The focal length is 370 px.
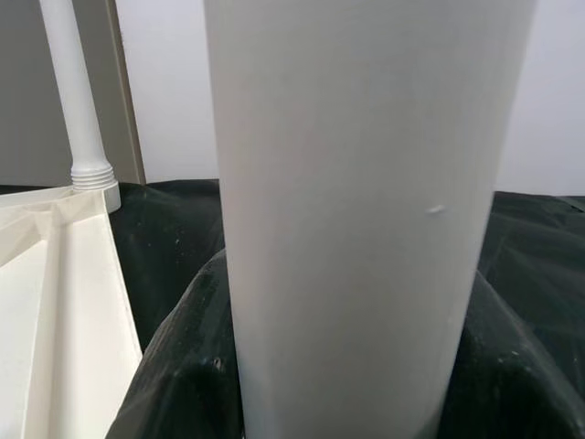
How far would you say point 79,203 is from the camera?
545mm

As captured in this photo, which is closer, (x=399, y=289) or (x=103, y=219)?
(x=399, y=289)

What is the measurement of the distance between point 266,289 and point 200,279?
0.82 inches

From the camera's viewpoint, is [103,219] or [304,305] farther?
[103,219]

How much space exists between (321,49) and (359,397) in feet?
0.17

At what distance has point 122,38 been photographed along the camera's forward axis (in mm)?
648

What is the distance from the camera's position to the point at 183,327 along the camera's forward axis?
0.06 meters

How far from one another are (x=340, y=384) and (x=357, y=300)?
0.046 ft

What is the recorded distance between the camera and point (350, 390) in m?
0.06

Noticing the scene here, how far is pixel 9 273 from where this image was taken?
41.1cm

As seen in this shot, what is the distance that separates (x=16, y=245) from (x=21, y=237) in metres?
0.01

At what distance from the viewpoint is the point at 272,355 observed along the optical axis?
56 millimetres

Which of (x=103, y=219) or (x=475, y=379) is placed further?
(x=103, y=219)

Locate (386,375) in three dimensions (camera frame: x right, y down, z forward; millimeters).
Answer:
(14, 24, 56)

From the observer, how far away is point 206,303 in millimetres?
64

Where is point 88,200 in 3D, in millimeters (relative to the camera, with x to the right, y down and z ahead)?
(-308, -22, 555)

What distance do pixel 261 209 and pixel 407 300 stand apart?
2.5cm

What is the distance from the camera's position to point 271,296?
0.177 ft

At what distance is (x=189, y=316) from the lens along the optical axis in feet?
0.20

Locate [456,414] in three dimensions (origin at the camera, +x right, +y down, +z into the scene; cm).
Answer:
(2.6, 3.2, 5.8)
